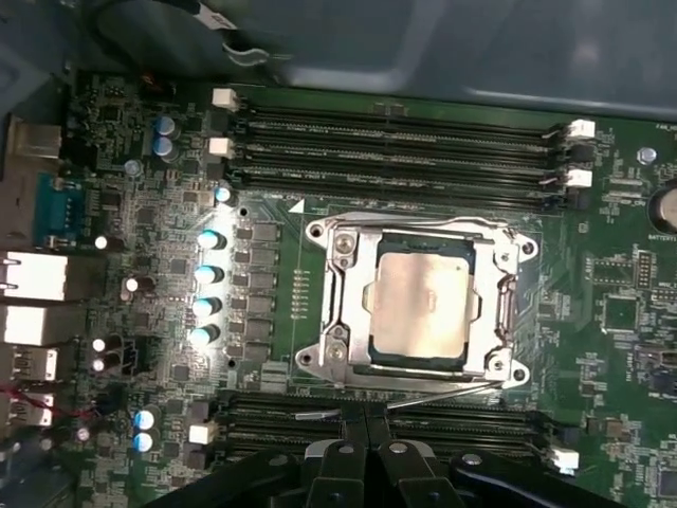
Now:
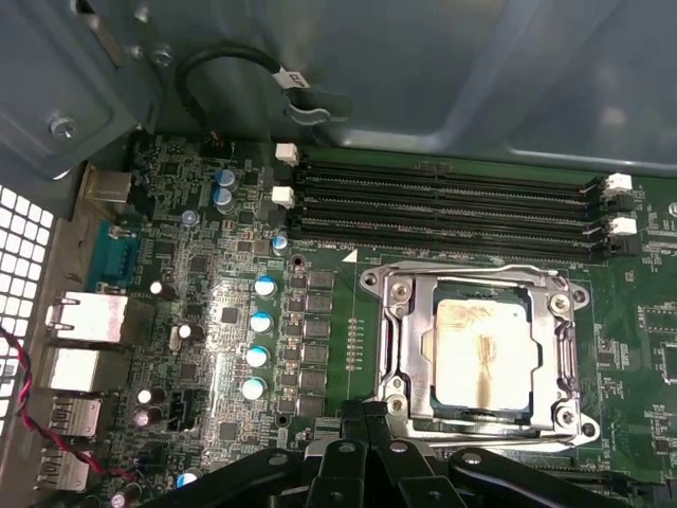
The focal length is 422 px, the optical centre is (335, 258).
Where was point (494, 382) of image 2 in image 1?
[432, 332]
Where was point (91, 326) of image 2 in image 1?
[34, 285]
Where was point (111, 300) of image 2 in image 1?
[52, 259]
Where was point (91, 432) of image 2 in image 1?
[51, 377]
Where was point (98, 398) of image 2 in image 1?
[55, 347]
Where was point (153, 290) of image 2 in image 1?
[99, 245]
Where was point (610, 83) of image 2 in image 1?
[567, 25]
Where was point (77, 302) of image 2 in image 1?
[19, 262]
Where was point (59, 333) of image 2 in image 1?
[6, 292]
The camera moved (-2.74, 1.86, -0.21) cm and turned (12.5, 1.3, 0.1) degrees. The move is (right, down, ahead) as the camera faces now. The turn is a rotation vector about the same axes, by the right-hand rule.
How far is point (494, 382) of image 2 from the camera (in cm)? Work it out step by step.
Same point in image 1: (432, 332)
Lens distortion: small
Without the rotation = (432, 332) rotated by (-12.5, -1.3, -0.1) degrees = (428, 431)
Parallax in x = 428 − 494 = -66 px
Pixels from centre = 428 − 335 = 93 px
Depth = (focal length × move right − pixels from centre × move ahead) ÷ parallax = (422 × (-2.74) − 93 × (-0.21)) ÷ (-66) = (-1156.28 − (-19.53)) ÷ (-66) = -1136.75 ÷ (-66) = 17.2 cm
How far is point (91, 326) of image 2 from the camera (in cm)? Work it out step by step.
Same point in image 1: (34, 285)
Lens distortion: small
Without the rotation = (34, 285) rotated by (-12.5, -1.3, -0.1) degrees = (7, 382)
Parallax in x = 7 − 91 = -84 px
Pixels from centre = 7 − 335 = -328 px
Depth = (focal length × move right − pixels from centre × move ahead) ÷ parallax = (422 × (-2.74) − (-328) × (-0.21)) ÷ (-84) = (-1156.28 − 68.88) ÷ (-84) = -1225.16 ÷ (-84) = 14.6 cm
